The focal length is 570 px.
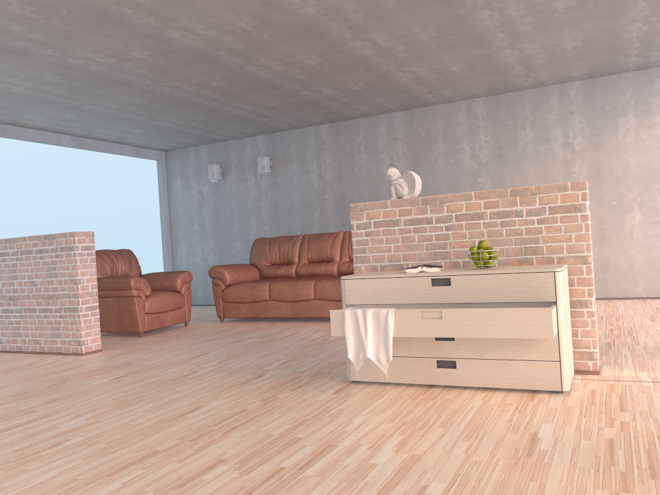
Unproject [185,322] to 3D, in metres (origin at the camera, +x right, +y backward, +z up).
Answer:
(-1.61, -6.41, -0.84)

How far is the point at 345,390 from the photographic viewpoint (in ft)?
10.2

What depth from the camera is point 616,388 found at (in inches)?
111

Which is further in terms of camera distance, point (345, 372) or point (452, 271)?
point (345, 372)

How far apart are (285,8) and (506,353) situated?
275cm

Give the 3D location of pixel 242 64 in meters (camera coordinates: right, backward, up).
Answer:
(-0.79, -5.13, 1.64)

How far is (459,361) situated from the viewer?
117 inches

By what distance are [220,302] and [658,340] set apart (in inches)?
173

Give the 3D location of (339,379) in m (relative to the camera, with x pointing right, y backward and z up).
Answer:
(0.06, -3.37, -0.78)

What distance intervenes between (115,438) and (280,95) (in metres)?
4.47

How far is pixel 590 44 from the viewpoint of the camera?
17.1 feet

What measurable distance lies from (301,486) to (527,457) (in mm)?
799

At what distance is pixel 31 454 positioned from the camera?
2391mm

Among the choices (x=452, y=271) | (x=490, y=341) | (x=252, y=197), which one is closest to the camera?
(x=490, y=341)

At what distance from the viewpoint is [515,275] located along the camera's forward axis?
2837 millimetres

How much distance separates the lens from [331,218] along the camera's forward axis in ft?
25.7

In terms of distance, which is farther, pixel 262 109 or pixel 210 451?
pixel 262 109

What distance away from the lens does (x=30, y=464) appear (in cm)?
227

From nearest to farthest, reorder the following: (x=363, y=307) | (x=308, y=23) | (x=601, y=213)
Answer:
(x=363, y=307) < (x=308, y=23) < (x=601, y=213)

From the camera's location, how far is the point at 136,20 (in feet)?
13.3

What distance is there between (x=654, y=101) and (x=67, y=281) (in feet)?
20.1

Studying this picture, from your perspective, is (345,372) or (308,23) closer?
(345,372)

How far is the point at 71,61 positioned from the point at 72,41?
1.56 ft
